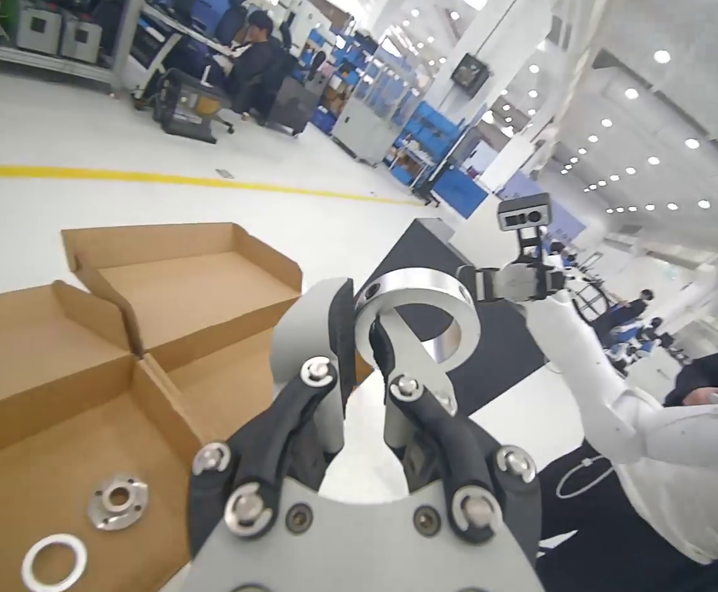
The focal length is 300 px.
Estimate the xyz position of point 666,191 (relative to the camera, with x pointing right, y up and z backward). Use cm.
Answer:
(659.8, 227.0, -600.8)

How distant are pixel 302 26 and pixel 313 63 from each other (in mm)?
523

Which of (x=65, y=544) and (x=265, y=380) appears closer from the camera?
(x=65, y=544)

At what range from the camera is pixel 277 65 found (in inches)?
142.55

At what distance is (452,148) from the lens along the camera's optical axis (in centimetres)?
574.3

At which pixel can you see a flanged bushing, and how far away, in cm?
(118, 502), 29.2 cm

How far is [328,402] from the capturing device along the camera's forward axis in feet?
0.260

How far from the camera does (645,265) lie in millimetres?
6060

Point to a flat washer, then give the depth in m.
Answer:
[55,565], 0.231 m

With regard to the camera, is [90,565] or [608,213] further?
[608,213]

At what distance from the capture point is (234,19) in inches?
125.87

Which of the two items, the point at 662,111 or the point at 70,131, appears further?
the point at 662,111

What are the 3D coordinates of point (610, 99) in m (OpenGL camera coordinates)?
(5.247, 4.128, -5.956)

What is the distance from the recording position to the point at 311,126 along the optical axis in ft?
18.764

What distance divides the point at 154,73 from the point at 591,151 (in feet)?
26.719

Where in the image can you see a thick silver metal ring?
(420,323)

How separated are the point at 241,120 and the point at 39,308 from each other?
4.255 meters

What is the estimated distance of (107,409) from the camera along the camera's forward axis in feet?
1.157

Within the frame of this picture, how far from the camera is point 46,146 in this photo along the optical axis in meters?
1.620

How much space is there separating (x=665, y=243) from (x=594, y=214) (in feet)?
5.110
